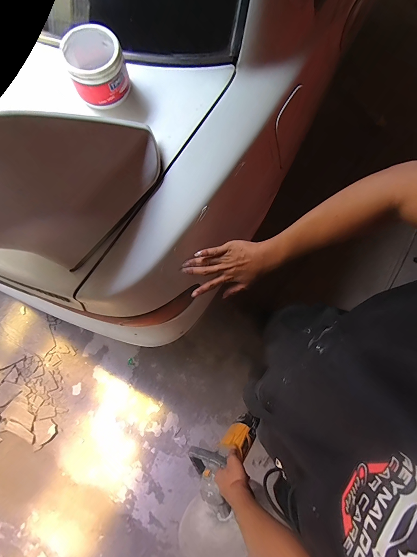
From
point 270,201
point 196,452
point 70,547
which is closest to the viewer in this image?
point 196,452

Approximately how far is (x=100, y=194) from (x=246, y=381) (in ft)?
3.86

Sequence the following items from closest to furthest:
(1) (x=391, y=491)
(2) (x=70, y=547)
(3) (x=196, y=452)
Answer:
1. (1) (x=391, y=491)
2. (3) (x=196, y=452)
3. (2) (x=70, y=547)

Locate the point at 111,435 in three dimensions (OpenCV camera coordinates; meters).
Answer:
(-0.480, 0.777, 1.315)

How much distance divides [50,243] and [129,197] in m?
0.16

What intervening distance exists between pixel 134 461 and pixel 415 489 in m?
1.45

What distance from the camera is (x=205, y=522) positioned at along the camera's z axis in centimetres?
65.5

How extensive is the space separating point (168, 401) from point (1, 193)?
1.24 metres

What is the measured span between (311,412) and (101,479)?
1.41m

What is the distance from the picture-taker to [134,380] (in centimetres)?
138.7

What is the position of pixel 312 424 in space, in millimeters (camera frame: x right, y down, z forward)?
(119, 166, 303)

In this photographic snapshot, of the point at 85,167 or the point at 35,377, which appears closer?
the point at 85,167

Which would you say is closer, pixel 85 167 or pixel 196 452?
pixel 85 167

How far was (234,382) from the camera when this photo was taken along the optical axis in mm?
1366

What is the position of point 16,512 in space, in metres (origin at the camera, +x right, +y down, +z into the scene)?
(-0.875, 1.063, 1.208)

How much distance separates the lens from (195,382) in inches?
54.37

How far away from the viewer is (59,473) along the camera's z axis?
1.27 metres

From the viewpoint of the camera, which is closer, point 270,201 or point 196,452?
point 196,452

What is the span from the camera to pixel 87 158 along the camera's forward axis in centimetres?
43.7

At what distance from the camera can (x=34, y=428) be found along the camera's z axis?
129.3 cm

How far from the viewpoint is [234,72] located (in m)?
0.55

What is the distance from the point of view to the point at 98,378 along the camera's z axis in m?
1.38

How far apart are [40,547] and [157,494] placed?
1.777 ft
